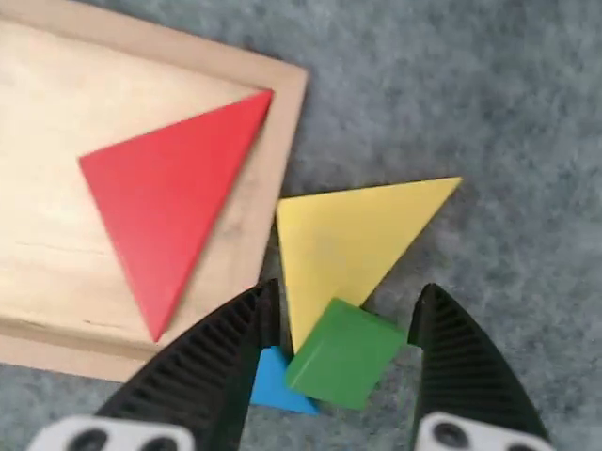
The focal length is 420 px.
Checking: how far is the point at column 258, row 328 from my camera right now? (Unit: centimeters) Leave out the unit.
11.4

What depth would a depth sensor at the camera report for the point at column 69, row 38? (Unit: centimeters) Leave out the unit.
14.8

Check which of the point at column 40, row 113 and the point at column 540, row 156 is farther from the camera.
point at column 540, row 156

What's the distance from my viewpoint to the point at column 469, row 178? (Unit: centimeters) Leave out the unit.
17.0

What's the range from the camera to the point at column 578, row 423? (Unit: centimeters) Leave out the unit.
18.7

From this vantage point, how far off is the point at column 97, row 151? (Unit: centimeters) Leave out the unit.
15.0

